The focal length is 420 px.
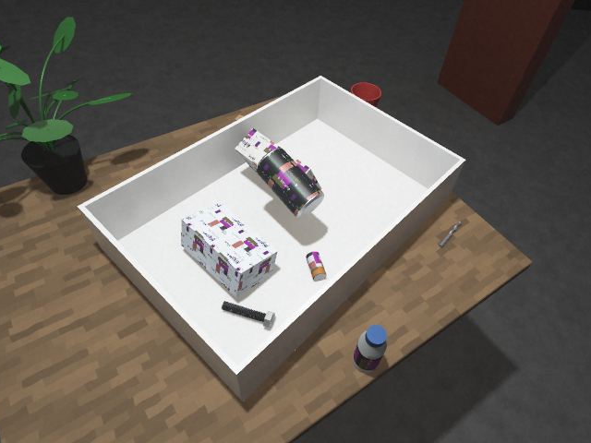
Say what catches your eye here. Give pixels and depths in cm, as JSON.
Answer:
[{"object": "battery", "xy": [316, 266], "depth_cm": 76.3}, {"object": "box", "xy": [228, 248], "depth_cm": 71.8}, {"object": "bolt", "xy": [250, 313], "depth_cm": 70.9}, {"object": "can", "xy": [289, 183], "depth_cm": 73.0}]

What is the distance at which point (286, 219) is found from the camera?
0.864 metres

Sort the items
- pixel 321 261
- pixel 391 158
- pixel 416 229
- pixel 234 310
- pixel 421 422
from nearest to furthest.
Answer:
pixel 234 310 → pixel 321 261 → pixel 416 229 → pixel 391 158 → pixel 421 422

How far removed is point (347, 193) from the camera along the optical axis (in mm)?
915

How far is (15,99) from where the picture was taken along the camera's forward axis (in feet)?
2.373

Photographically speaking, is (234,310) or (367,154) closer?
(234,310)

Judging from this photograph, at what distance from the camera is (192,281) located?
76.6 centimetres

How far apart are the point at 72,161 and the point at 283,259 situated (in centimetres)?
44.9

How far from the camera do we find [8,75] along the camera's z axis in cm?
64.3

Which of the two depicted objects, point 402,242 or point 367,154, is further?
point 367,154

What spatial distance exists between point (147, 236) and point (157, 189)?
9.4 cm

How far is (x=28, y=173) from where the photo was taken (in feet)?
6.409

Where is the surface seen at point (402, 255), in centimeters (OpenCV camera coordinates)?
(21.3, 6.7, 81.8)

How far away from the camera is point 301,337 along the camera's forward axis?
67.5 cm

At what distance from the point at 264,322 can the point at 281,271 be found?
115 mm

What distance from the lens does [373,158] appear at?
39.01 inches

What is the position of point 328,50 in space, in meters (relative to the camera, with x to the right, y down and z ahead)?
(0.219, -1.135, 2.754)

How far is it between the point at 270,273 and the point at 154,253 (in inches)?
8.77
